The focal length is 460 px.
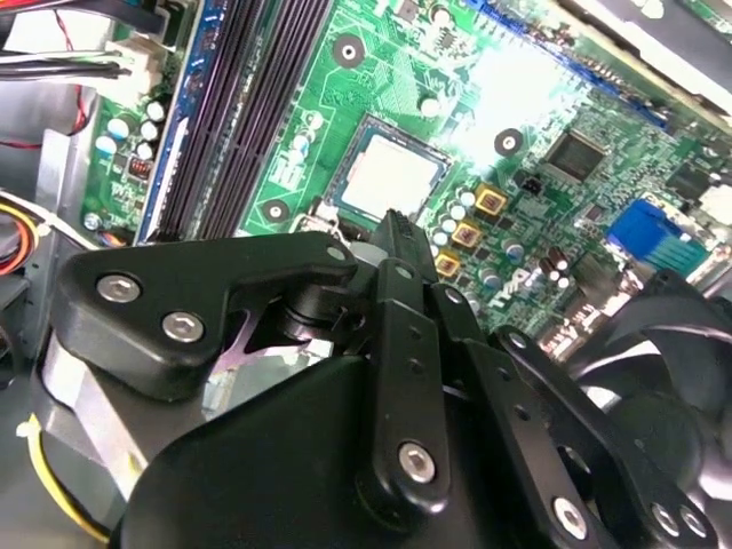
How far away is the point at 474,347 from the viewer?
4.07 inches

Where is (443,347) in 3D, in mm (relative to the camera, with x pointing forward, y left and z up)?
(110, -19, -19)

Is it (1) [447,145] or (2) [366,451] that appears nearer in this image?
(2) [366,451]

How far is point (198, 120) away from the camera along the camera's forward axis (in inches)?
7.01

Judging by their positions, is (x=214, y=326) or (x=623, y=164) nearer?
(x=214, y=326)

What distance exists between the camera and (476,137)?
7.41 inches

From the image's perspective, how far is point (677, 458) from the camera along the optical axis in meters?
0.135

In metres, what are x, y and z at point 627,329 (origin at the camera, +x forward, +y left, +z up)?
(0.173, -0.101, -0.023)

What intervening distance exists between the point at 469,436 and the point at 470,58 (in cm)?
14.3

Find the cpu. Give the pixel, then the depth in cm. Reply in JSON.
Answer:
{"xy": [389, 176], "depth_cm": 19.1}

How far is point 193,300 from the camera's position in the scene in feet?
0.257

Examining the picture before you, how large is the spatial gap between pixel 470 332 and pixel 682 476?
0.082m

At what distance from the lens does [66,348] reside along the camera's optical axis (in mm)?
71

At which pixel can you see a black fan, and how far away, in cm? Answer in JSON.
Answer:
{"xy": [669, 379], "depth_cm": 15.7}

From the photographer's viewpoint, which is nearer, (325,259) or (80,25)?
(325,259)

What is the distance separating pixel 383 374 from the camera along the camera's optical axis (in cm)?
7.8

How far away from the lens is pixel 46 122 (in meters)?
0.198

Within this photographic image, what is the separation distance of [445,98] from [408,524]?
0.523 ft
